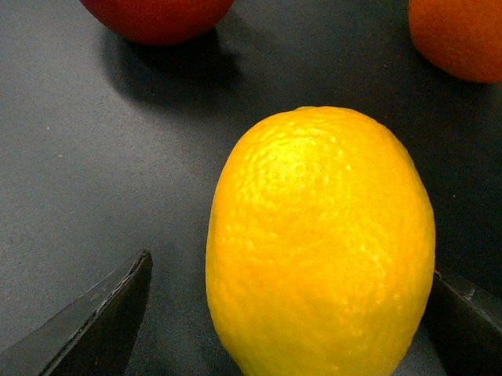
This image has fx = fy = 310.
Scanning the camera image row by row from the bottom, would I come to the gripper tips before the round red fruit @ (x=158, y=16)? yep
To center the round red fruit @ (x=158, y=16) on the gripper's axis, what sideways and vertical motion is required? left by 0.045 m and up by 0.069 m
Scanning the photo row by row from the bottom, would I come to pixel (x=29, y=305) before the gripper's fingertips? yep
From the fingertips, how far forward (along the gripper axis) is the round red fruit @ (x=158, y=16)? 0.066 m
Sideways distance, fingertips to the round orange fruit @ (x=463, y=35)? right by 0.090 m
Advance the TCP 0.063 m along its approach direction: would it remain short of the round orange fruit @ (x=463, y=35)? yep
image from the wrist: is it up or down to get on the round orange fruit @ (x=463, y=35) up
